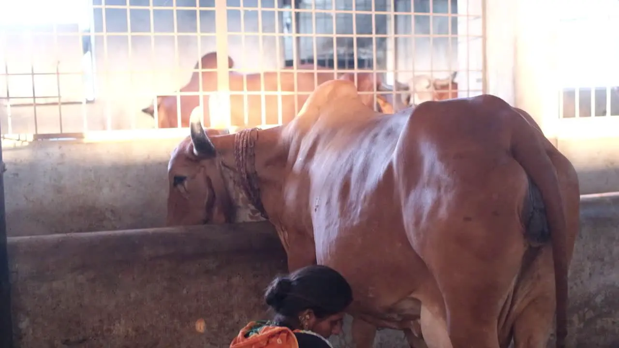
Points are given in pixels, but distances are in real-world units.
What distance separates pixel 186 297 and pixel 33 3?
5213 mm

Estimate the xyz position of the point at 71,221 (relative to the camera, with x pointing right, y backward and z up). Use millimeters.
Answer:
(-1520, -4031, -301)

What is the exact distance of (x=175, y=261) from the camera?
9.93 feet

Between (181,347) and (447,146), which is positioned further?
(181,347)

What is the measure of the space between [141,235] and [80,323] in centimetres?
50

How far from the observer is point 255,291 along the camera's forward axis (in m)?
3.12

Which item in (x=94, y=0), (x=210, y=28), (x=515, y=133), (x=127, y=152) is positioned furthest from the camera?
(x=210, y=28)

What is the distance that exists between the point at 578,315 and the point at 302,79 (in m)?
3.65

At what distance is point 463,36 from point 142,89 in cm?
494

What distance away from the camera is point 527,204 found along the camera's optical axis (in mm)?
1782

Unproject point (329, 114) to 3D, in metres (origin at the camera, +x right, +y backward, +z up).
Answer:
(0.09, -3.01, 0.29)

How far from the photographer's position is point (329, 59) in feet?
31.8

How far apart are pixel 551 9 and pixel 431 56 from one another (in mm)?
912

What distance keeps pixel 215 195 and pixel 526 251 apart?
1.86 meters

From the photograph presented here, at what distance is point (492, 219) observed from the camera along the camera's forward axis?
1750 millimetres

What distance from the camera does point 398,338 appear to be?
10.8ft

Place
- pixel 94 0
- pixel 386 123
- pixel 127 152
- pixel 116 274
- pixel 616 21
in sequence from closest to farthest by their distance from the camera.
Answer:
pixel 386 123 → pixel 116 274 → pixel 127 152 → pixel 616 21 → pixel 94 0

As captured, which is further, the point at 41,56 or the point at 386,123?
the point at 41,56

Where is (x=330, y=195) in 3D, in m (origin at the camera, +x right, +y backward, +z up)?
(0.08, -2.43, -0.08)

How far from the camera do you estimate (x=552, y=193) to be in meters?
1.79

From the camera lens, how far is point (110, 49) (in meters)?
8.63

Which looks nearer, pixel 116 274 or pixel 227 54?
pixel 116 274

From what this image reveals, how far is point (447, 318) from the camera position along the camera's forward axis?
6.07 ft
